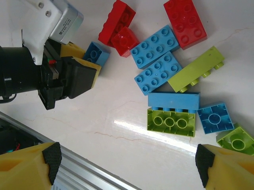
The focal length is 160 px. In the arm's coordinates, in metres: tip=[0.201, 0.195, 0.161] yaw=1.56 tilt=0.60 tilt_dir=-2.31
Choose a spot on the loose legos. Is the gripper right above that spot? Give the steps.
Loose legos: at (158, 77)
Spot straight below the gripper: (172, 113)
Gap right in the image ≈ -0.020 m
Gap up in the image ≈ 0.049 m
Image right, in the arm's axes = (cos(yaw), sin(yaw)) = (cos(1.56), sin(1.56)) = (0.011, 1.000)
Image up, in the arm's axes = (-sin(yaw), cos(yaw)) = (-1.000, 0.011)
Move = gap right * image right + gap up * image up = -0.020 * (0.011, 1.000) + 0.049 * (-1.000, 0.011) = (-0.049, -0.019) m
Target = tip + move = (0.201, 0.195) + (-0.049, -0.019) = (0.152, 0.176) m
Length of the move = sqrt((-0.049)^2 + (-0.019)^2) = 0.053 m
Lined up (within 0.02 m)? 0.053 >= 0.02, so no
